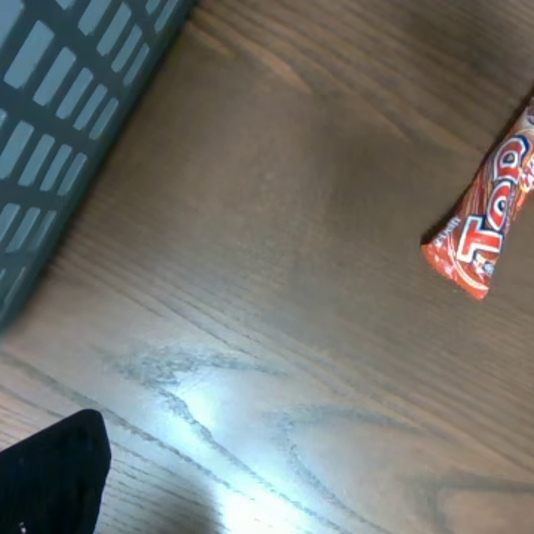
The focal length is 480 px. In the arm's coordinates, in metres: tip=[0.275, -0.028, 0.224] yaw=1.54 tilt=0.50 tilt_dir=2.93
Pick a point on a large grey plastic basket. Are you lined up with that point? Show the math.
Large grey plastic basket: at (0, 80)
Spot straight below the gripper: (298, 328)
Gap right in the image ≈ -0.116 m
Gap up in the image ≈ 0.104 m
Image right, in the arm's axes = (cos(yaw), sin(yaw)) = (cos(1.54), sin(1.54)) = (0.031, 1.000)
Image up, in the arm's axes = (-sin(yaw), cos(yaw)) = (-1.000, 0.031)
Move = gap right * image right + gap up * image up = -0.116 * (0.031, 1.000) + 0.104 * (-1.000, 0.031) = (-0.108, -0.113) m
Target = tip + move = (0.275, -0.028) + (-0.108, -0.113) = (0.167, -0.141) m
Distance to move = sqrt((-0.108)^2 + (-0.113)^2) = 0.156 m
Lined up (within 0.02 m)? 0.156 >= 0.02, so no
